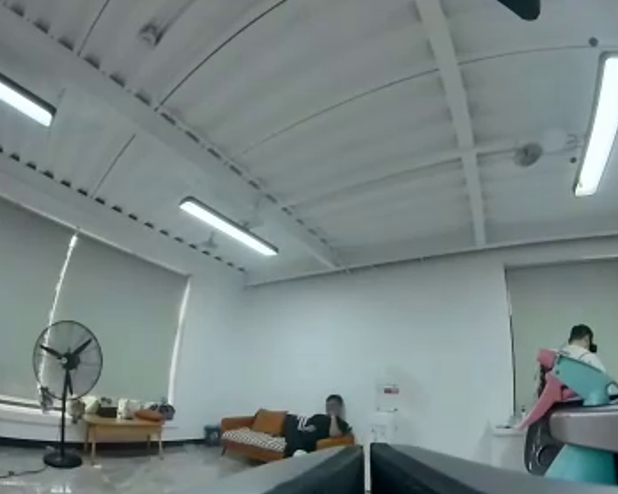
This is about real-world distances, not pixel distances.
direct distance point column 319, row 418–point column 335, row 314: 1.3 m
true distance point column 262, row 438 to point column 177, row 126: 3.2 m
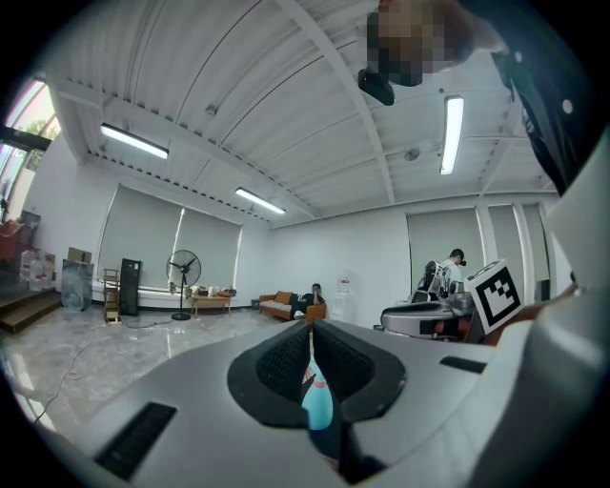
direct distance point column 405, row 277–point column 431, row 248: 0.8 m
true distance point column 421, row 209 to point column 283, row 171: 2.7 m
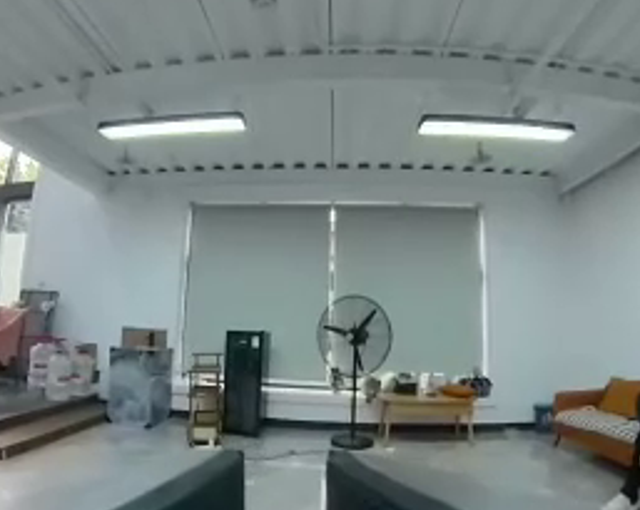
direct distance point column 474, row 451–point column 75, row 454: 3.3 m
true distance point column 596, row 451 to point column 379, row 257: 2.7 m
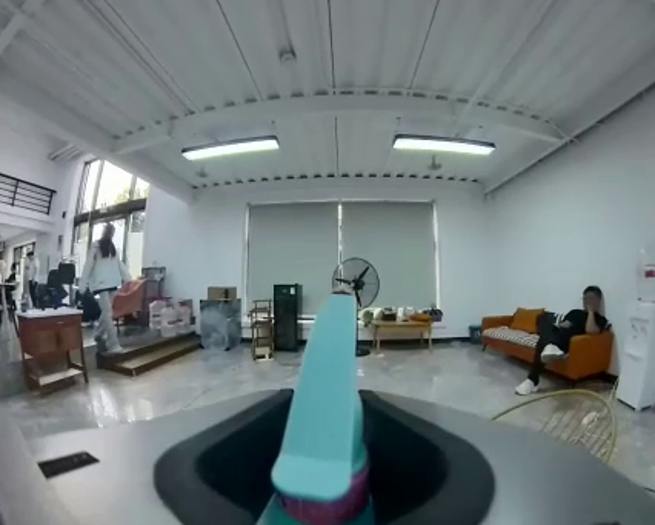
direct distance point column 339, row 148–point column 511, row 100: 2.1 m
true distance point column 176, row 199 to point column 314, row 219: 2.8 m
